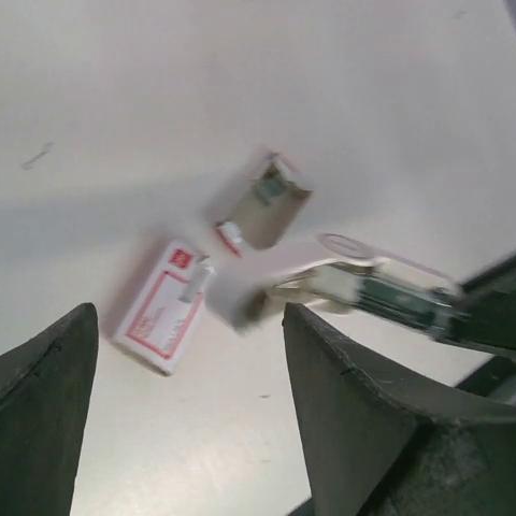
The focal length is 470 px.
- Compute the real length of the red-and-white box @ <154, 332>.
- 2.6 inches.
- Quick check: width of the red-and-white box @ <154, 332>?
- 1.4 inches.
